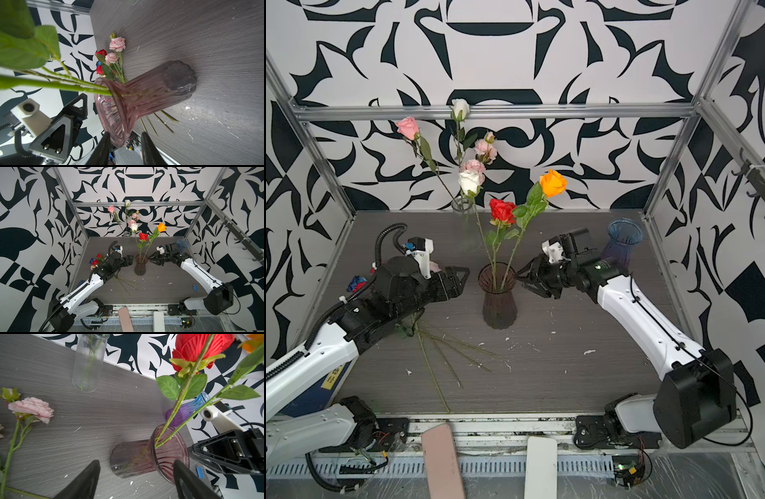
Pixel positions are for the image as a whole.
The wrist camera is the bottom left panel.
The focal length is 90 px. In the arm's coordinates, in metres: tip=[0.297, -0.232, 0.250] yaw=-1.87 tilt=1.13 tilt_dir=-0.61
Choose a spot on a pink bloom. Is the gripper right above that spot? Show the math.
Pink bloom: at (31, 408)
Spot straight below the gripper: (89, 473)
Offset right in the image ≈ -0.162 m
Offset up in the image ≈ 0.114 m
Image right, in the arm's axes = (cos(yaw), sin(yaw)) = (cos(-1.87), sin(-1.87)) = (-0.295, -0.956)
Image up, in the arm's axes = (-sin(yaw), cos(yaw)) = (0.956, -0.295)
Move = offset right × image right + offset up × image up = -0.162 × (-0.295, -0.956) + 0.114 × (0.956, -0.295) = (0.157, 0.121) m
Target = tip + move = (0.297, -0.232) + (0.157, 0.121) = (0.454, -0.111) m
Length of the move = √(0.157² + 0.121²) = 0.198 m
Lined up (within 0.02 m)? 0.198 ≥ 0.02, so no
